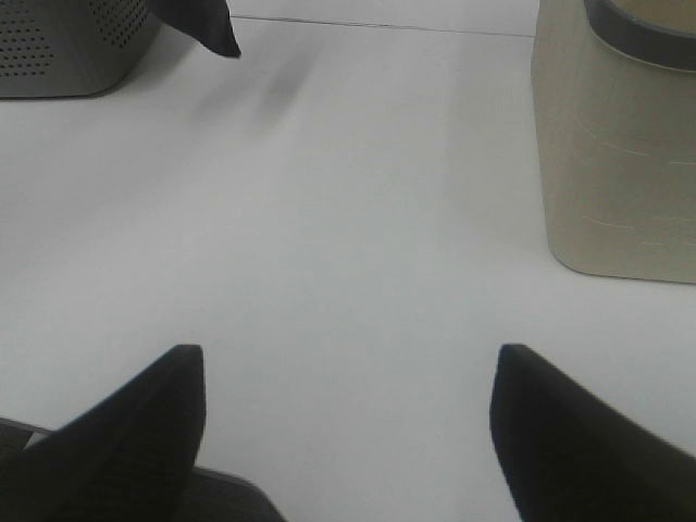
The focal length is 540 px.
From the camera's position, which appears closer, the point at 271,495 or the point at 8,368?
the point at 271,495

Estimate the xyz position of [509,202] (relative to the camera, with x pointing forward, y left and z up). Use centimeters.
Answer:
(47.4, -14.0, 3.4)

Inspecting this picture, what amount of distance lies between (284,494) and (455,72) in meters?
0.47

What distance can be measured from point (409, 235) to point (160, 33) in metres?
0.45

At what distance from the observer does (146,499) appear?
8.9 cm

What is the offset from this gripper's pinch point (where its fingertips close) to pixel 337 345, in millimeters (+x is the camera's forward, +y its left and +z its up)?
(270, 8, -43)

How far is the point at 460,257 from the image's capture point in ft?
1.44

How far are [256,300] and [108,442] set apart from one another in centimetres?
34.4

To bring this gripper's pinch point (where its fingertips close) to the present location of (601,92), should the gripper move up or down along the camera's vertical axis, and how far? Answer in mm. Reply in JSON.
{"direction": "up", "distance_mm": 115}

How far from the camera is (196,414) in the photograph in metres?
0.11

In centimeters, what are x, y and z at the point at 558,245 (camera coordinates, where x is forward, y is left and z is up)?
(42.3, -16.3, -0.2)

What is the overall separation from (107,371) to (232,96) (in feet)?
1.08

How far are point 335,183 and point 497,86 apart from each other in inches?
8.74

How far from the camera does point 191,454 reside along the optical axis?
0.11 meters

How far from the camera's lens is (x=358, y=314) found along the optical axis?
407 mm

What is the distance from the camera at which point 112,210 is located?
489 mm

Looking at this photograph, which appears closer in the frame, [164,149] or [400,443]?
[400,443]

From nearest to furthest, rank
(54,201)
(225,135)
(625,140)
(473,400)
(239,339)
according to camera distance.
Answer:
(625,140) → (473,400) → (239,339) → (54,201) → (225,135)

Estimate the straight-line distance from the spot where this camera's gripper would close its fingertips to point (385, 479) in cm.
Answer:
24.0

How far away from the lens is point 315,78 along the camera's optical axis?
0.61m

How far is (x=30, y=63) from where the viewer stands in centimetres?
56.1

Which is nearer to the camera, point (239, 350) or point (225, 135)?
point (239, 350)

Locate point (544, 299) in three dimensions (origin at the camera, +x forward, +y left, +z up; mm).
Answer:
(409, -147, -43)

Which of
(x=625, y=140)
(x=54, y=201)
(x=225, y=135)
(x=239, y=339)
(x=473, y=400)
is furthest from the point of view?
(x=225, y=135)

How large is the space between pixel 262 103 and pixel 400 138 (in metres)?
0.16

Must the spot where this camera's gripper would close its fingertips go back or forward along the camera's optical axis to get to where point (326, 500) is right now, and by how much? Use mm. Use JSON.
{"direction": "forward", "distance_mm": 205}

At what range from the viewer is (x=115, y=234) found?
0.47 meters
